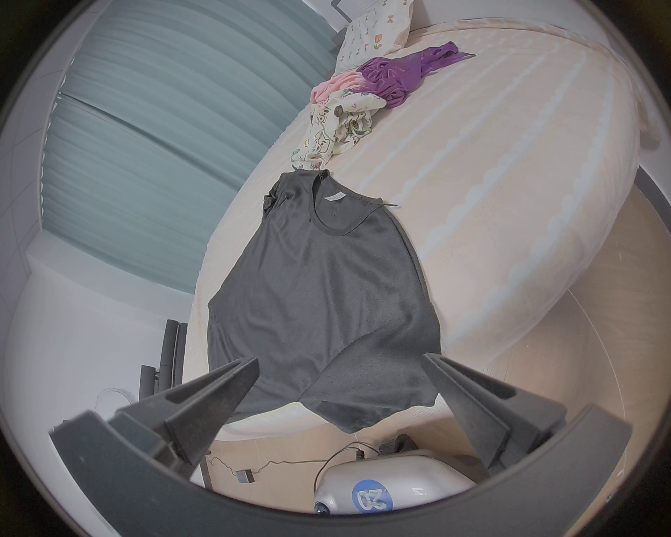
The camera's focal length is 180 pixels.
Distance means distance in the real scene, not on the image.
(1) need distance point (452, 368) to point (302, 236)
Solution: 11.4 inches
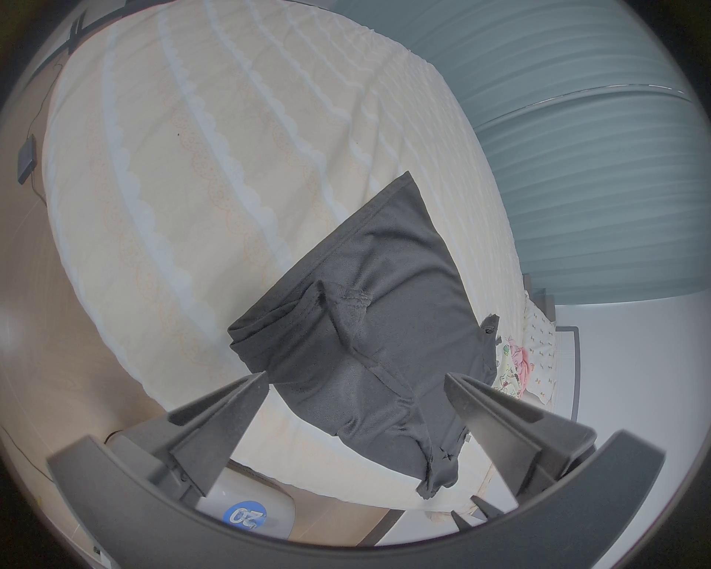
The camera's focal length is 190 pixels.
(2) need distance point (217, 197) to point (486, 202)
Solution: 32.0 inches
